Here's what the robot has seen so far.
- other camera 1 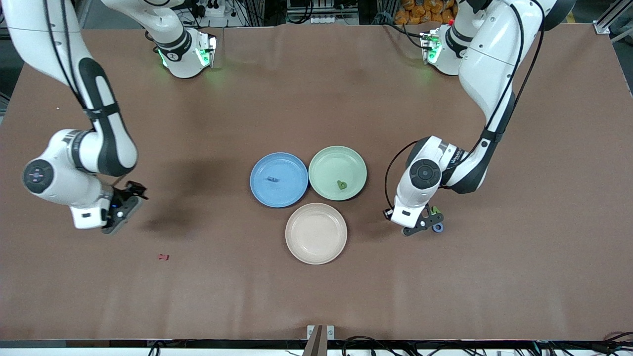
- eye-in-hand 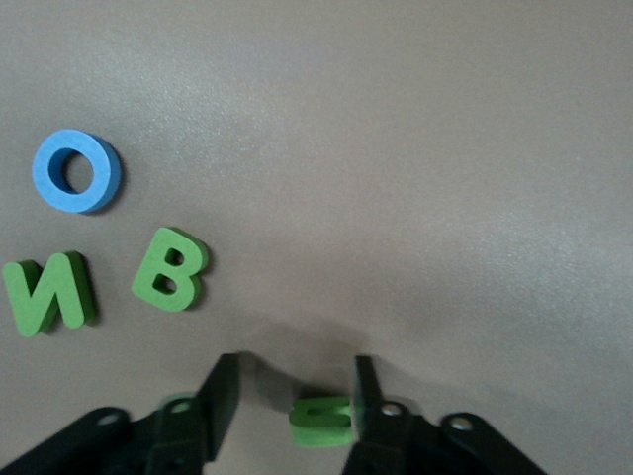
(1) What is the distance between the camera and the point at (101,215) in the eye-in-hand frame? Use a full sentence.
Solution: The depth of the point at (101,215) in the eye-in-hand frame is 160 millimeters.
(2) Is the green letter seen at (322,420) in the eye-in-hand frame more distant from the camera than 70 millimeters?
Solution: Yes.
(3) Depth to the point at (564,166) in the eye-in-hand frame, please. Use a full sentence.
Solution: The estimated depth of the point at (564,166) in the eye-in-hand frame from the camera is 148 millimeters.
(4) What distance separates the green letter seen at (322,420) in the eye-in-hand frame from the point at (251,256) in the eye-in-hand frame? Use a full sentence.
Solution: The distance of the green letter seen at (322,420) in the eye-in-hand frame from the point at (251,256) in the eye-in-hand frame is about 71 millimeters.
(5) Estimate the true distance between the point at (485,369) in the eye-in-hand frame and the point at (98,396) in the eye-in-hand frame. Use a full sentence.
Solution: The real-world distance between the point at (485,369) in the eye-in-hand frame and the point at (98,396) in the eye-in-hand frame is approximately 167 millimeters.
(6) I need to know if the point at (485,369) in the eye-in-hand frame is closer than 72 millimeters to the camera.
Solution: No.
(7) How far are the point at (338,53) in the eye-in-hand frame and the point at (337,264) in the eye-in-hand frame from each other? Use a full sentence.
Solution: A string stretched from the point at (338,53) in the eye-in-hand frame to the point at (337,264) in the eye-in-hand frame would measure 82 millimeters.
